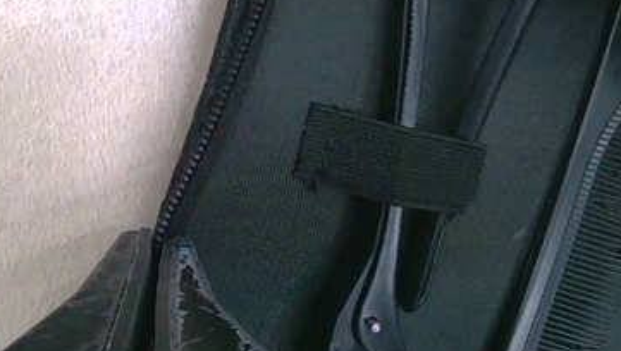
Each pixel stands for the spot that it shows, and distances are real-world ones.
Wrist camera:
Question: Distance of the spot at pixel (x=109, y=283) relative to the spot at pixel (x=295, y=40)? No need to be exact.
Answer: 7 centimeters

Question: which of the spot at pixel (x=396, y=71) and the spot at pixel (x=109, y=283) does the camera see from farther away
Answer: the spot at pixel (x=396, y=71)

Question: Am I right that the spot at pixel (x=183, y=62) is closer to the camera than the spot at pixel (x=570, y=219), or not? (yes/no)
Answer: yes

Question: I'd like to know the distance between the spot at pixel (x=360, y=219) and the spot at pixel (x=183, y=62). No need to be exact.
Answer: 5 centimeters

